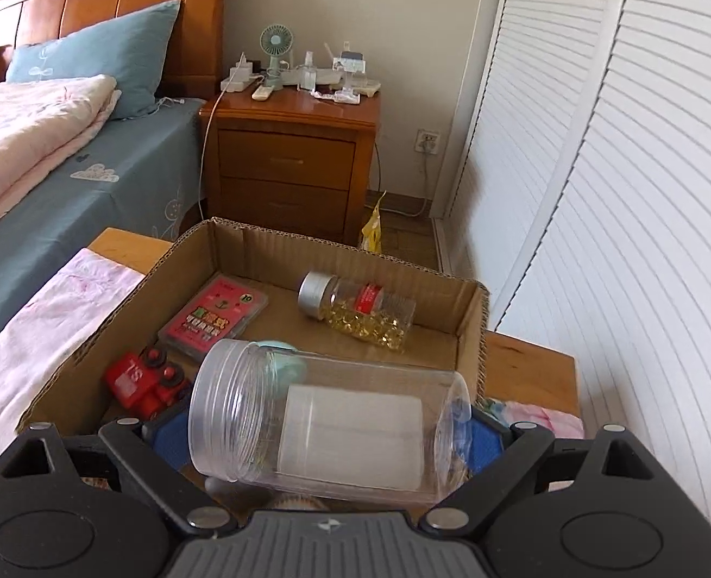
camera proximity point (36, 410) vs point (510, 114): Point (36, 410)
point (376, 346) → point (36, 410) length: 265 mm
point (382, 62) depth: 1221 mm
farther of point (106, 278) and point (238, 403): Point (106, 278)
